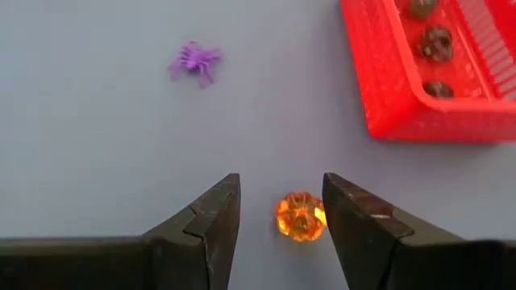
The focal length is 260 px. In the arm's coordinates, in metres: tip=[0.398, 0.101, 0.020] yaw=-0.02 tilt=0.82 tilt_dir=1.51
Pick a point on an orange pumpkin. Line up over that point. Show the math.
Orange pumpkin: at (300, 217)
Where the gripper would land: (273, 203)
Error right in the picture ~ 0.011 m
Error up in the picture ~ -0.009 m
Picture right, in the arm's axes = (cos(yaw), sin(yaw)) = (cos(-0.02), sin(-0.02)) = (1.000, -0.020)
Picture up, in the arm's axes = (-sin(yaw), cos(yaw)) = (0.020, 1.000)
Move = error right * picture right + error up * picture up = 0.011 * (1.000, -0.020) + (-0.009) * (0.020, 1.000) = (0.011, -0.009) m
Target = tip + move = (0.398, 0.101) + (0.011, -0.009) = (0.409, 0.092) m
Length of the move = sqrt(0.011**2 + (-0.009)**2) = 0.014 m
Lined up to begin with (within 0.02 m)? 0.014 < 0.02, so yes
